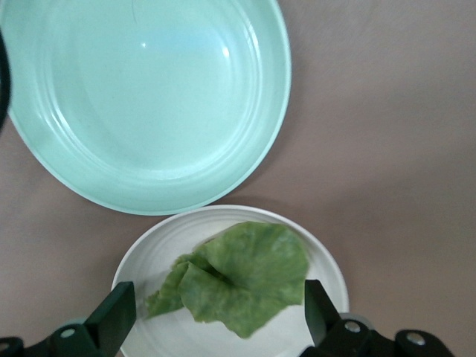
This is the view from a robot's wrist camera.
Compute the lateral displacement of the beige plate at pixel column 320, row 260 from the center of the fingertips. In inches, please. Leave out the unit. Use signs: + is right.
2.9

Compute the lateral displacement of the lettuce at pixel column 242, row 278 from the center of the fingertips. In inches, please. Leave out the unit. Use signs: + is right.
0.5

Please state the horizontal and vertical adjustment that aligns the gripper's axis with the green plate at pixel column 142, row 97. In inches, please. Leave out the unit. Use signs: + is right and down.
-2.3, -4.5

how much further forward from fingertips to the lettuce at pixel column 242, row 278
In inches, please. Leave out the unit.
2.4

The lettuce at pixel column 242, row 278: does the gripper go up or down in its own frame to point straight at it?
down

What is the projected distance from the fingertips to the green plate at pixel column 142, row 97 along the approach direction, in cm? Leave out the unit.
5.8

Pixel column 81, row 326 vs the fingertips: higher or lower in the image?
Lower.

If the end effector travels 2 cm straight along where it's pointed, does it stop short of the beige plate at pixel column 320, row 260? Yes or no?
Yes.

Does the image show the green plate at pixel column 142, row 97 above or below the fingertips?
Above.

